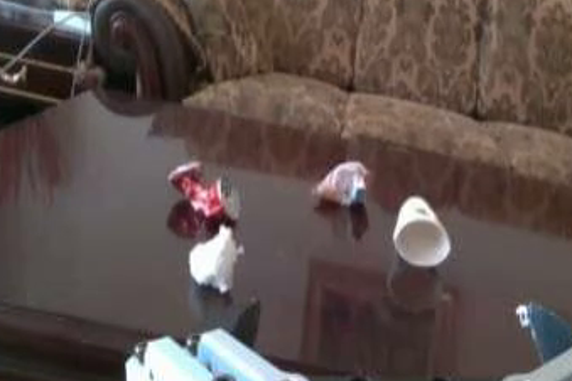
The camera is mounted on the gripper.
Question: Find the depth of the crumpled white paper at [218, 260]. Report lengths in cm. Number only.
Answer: 68.2

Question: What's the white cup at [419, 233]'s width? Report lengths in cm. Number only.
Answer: 7.9

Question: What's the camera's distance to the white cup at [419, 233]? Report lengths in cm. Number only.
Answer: 85.9

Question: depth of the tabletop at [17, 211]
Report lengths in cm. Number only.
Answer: 76.3

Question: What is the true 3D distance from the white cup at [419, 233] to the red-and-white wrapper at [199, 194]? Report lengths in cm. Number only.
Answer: 35.1

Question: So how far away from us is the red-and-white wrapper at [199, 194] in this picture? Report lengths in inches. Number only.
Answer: 34.3

